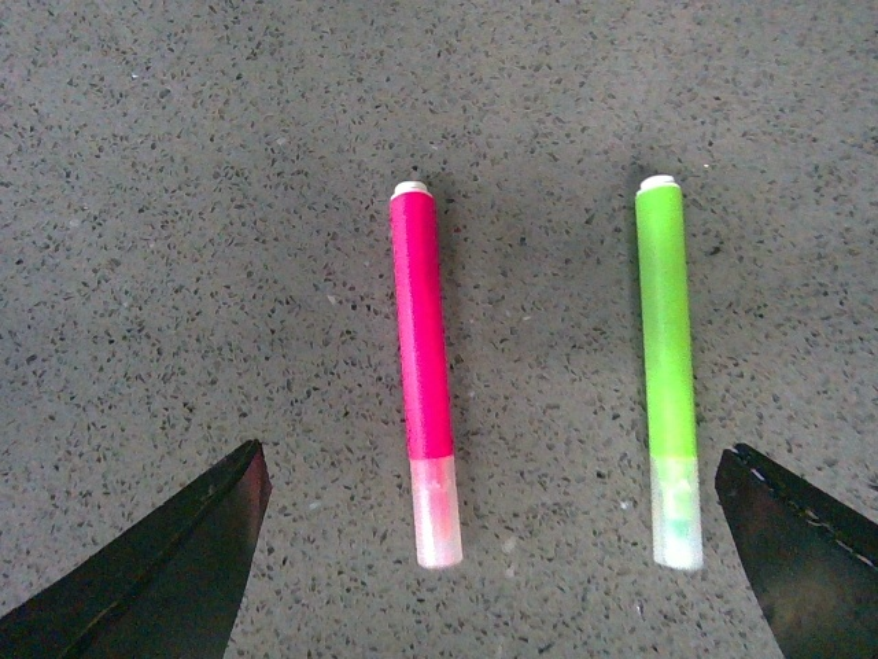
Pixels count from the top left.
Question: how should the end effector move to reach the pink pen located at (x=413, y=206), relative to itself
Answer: 0.017 metres to the left, then 0.015 metres up, then 0.106 metres forward

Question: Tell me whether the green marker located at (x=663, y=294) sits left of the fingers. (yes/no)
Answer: No

